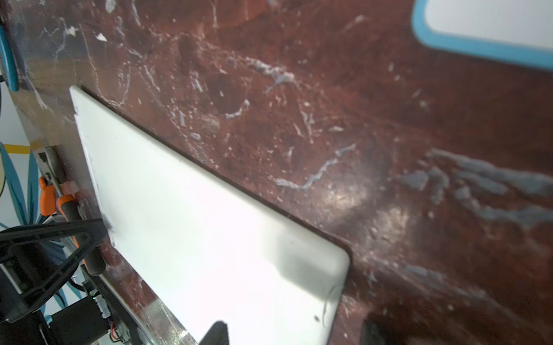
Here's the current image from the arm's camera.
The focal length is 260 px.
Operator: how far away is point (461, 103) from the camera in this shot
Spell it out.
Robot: six centimetres
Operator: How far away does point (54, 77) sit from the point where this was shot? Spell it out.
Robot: twenty-seven centimetres
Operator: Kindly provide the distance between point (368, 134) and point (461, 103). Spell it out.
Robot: two centimetres
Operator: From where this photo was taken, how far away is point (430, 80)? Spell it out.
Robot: six centimetres
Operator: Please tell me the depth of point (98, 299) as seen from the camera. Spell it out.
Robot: forty-one centimetres
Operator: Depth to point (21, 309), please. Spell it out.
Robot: twenty-three centimetres
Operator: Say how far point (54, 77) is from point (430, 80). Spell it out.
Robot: thirty-three centimetres
